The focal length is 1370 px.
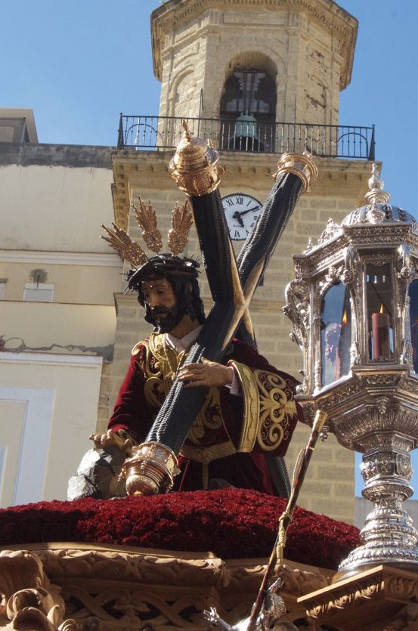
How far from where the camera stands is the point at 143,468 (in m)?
6.35

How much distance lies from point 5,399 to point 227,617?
54.2ft

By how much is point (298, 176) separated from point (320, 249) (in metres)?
1.94

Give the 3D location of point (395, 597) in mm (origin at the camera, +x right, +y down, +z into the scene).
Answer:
(630, 951, 4659)

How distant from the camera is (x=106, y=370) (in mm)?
24545

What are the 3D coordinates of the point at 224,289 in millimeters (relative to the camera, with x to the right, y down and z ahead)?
(79, -135, 7168)

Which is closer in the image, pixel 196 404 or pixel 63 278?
pixel 196 404

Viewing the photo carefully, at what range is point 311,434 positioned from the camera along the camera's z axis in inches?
193

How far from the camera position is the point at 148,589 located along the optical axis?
5139 millimetres

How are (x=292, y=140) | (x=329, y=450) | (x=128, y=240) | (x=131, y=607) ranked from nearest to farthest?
(x=131, y=607) < (x=128, y=240) < (x=329, y=450) < (x=292, y=140)

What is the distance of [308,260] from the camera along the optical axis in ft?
19.6

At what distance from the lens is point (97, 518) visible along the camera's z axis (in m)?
5.39

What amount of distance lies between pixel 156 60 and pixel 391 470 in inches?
1038

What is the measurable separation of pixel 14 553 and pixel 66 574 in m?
0.22

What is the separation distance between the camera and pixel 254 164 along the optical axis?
26304 mm

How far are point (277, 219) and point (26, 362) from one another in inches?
562

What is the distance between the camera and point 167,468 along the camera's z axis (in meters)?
6.40

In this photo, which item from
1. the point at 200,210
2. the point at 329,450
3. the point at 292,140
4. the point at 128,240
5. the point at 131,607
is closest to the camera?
the point at 131,607

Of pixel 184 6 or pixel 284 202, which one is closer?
pixel 284 202

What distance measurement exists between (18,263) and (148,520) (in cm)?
2477

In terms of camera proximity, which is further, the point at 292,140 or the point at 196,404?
the point at 292,140

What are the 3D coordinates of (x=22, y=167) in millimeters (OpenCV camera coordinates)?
(-4274, -3391, 31234)

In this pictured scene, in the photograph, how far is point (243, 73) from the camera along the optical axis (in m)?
29.4
